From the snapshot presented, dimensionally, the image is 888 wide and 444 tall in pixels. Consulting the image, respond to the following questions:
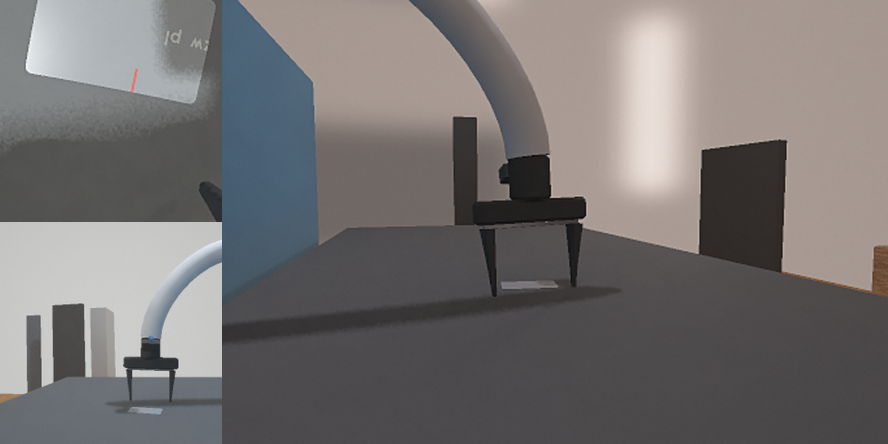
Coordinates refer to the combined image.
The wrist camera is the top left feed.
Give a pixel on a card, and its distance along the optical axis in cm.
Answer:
(119,34), 15.6 cm

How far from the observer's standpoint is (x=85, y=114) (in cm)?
16.3

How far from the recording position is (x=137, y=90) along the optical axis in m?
0.162

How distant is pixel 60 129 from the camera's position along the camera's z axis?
0.536 ft

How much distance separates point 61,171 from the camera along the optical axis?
6.61 inches

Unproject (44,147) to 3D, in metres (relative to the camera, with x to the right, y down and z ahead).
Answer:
(-0.034, 0.019, 0.165)

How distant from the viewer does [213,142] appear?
6.76 inches

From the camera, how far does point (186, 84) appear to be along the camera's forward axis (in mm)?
163

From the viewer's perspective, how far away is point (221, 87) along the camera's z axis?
16.6cm

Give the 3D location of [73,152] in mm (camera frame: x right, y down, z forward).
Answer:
(-19, 21, 166)

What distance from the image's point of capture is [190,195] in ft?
0.580
